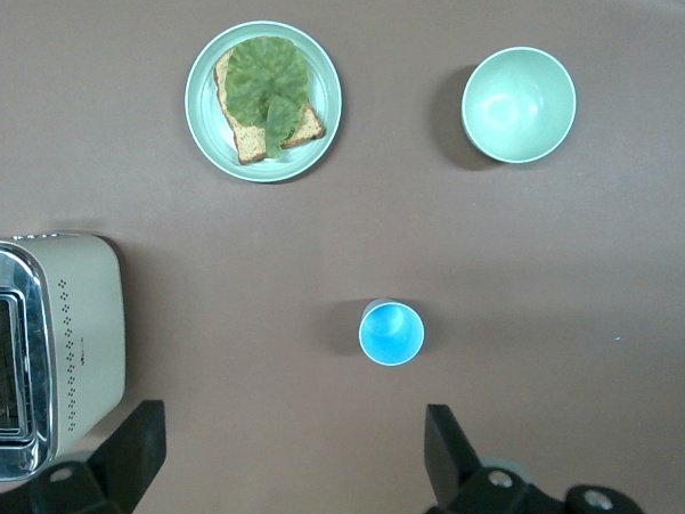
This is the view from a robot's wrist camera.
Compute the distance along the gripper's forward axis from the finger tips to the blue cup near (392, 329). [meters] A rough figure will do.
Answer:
0.42 meters
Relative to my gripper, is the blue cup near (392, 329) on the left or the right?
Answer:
right
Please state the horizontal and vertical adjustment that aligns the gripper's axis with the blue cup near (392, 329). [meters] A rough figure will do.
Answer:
right by 0.10 meters and down by 0.07 meters
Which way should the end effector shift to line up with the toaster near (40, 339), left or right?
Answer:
left
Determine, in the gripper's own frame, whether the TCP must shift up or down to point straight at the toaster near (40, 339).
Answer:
down
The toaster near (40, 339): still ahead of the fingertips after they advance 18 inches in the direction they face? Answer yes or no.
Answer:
no
